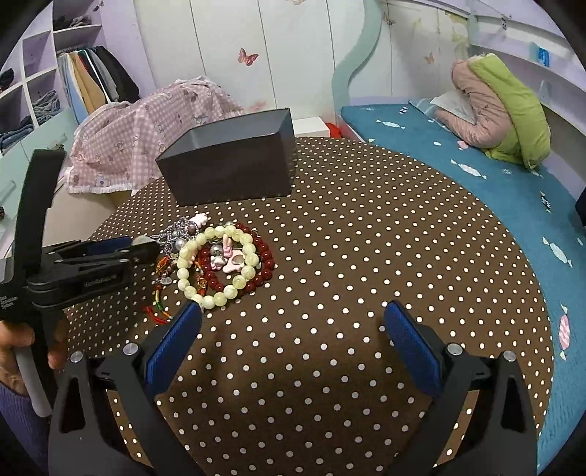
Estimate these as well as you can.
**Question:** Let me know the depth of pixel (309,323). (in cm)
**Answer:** 13.4 cm

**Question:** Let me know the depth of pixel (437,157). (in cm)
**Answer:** 76.1 cm

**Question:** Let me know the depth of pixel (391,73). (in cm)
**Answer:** 109.3 cm

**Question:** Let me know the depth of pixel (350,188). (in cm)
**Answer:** 22.1 cm

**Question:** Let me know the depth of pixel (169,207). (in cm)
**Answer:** 25.9 cm

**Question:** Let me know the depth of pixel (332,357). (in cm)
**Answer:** 11.6 cm

